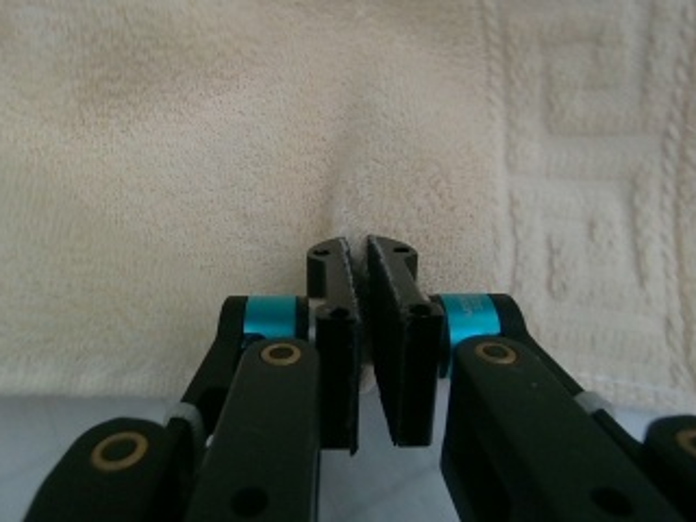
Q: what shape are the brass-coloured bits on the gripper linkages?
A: Round rings
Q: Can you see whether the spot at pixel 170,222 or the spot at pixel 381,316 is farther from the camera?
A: The spot at pixel 170,222.
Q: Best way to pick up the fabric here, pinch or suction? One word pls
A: Pinch
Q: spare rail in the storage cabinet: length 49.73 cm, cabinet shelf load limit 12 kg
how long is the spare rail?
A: The spare rail is 49.73 cm long.
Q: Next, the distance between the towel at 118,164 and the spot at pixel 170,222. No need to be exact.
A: About 1 inch.
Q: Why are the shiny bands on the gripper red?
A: They aren't red, the shiny bands are teal blue.
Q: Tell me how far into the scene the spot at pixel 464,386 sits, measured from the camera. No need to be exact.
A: About 3 inches.
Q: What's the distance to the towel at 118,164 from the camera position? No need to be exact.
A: About 6 inches.
